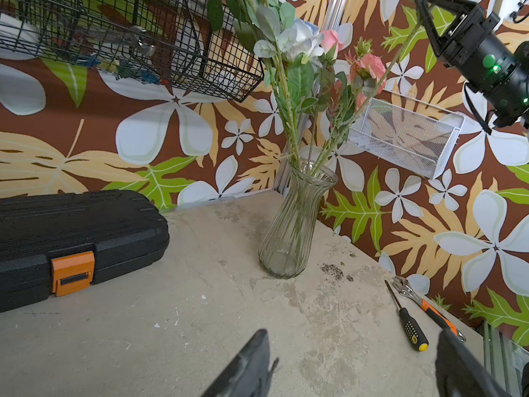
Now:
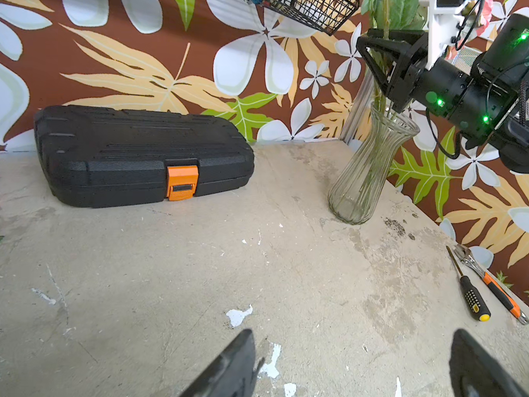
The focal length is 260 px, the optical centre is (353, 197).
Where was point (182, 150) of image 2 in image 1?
[72, 236]
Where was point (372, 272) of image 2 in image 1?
[309, 327]
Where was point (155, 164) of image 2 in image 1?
[33, 259]
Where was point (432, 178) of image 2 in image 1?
[365, 216]
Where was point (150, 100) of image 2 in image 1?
[34, 183]
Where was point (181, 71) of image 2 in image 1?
[75, 147]
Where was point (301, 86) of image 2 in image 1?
[223, 145]
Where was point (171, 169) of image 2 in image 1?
[56, 261]
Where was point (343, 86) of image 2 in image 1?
[269, 139]
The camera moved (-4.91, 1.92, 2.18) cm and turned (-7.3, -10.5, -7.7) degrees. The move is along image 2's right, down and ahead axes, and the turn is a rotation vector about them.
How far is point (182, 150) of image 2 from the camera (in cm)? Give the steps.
Match in image 1: (72, 236)
Lens distortion: small
With the camera's turn undone = (72, 236) rotated by (7.3, 10.5, 7.7) degrees = (159, 170)
Disparity in x = 159 - 182 = -23 px
Pixels from centre = 159 - 353 = -194 px
Depth = (focal length * move right - pixels from centre * move ahead) / disparity = (260 * (-4.91) - (-194) * 2.18) / (-23) = (-1276.6 - (-422.92)) / (-23) = -853.68 / (-23) = 37.1 cm
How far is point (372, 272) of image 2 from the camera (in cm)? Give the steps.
Match in image 1: (309, 327)
Lens distortion: small, but non-square pixels can throw off triangulation
Estimated depth: about 46.2 cm
